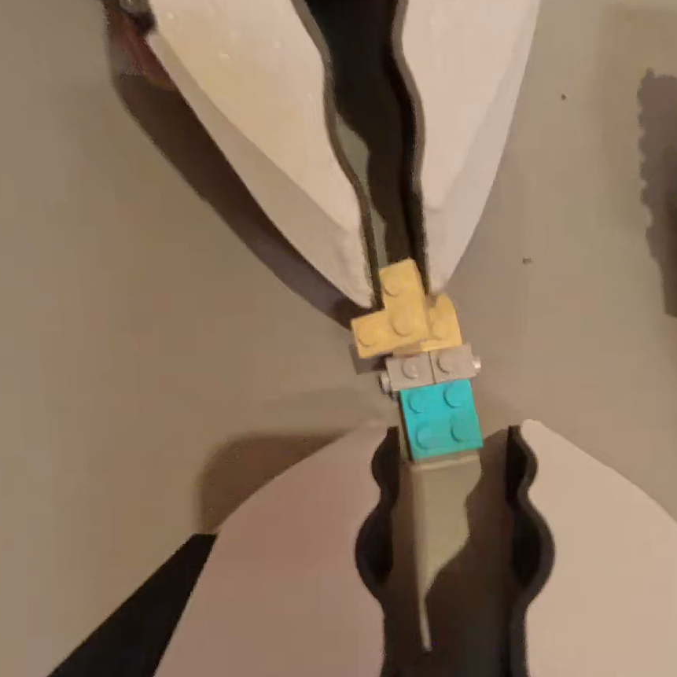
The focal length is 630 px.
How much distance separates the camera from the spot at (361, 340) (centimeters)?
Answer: about 13.4 centimeters
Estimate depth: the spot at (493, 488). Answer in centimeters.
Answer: about 13.9 centimeters
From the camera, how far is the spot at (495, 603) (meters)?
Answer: about 0.128 meters
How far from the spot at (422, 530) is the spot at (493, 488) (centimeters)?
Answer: about 1.9 centimeters
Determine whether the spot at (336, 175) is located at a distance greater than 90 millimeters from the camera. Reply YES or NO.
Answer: YES
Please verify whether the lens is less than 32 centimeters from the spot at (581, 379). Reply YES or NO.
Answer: YES
